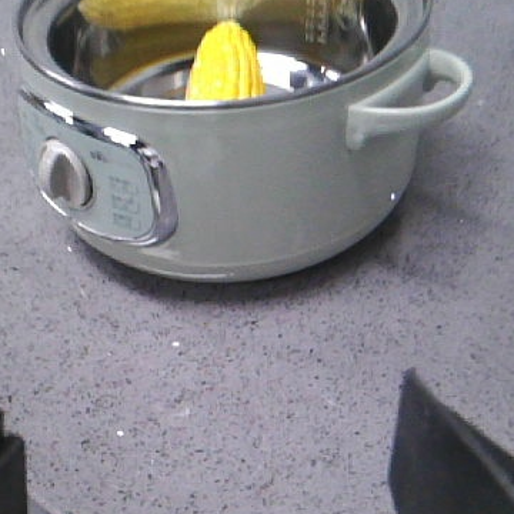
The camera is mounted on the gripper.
To place the corn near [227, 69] at the pot near [256, 187], would a person move it down or up in the picture?
A: down B: up
A: down
Does the gripper move away from the corn when it travels right?
A: No B: Yes
A: No
Does steering the gripper right carry it toward the pot near [256, 187]?
A: Yes B: No
A: Yes
